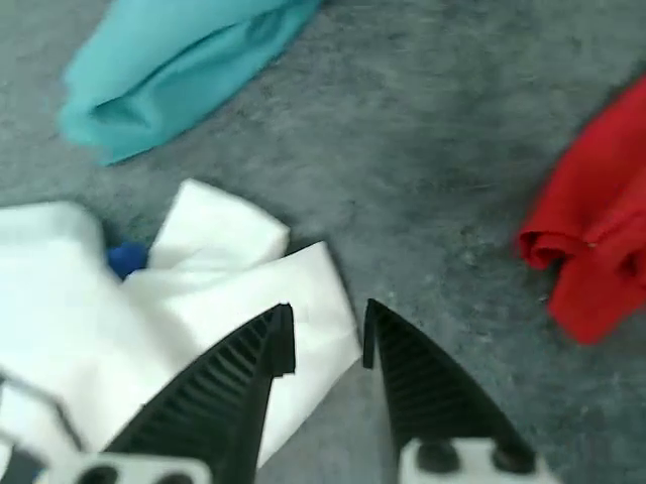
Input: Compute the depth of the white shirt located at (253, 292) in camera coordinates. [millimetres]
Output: 217 mm
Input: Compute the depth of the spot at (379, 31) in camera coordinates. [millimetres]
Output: 240 mm
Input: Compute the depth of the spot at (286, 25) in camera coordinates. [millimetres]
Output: 230 mm
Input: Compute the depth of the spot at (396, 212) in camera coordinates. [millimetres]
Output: 233 mm
